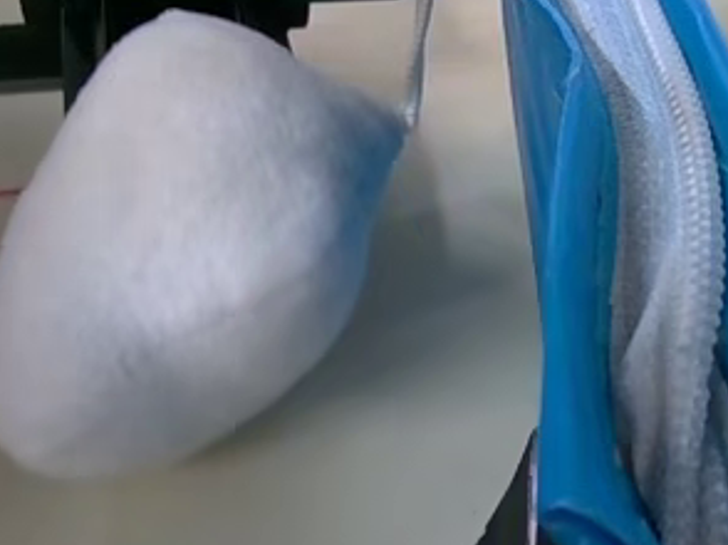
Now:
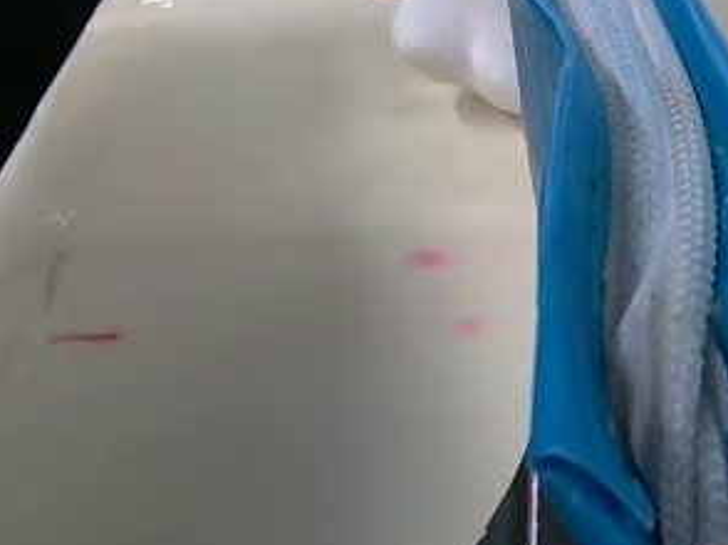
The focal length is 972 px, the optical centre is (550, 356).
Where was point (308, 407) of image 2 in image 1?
hidden
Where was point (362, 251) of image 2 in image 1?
hidden
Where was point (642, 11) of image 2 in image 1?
on the gripper
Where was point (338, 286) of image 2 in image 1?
hidden
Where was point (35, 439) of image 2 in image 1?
out of view
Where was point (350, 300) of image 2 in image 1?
hidden
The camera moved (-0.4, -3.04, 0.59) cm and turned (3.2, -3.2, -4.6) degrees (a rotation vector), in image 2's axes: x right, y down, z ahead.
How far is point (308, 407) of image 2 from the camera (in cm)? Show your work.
Match in image 1: hidden, so can't triangulate
Estimated depth ≈ 20.2 cm
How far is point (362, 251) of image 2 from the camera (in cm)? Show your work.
Match in image 1: hidden, so can't triangulate
Estimated depth ≈ 24.7 cm
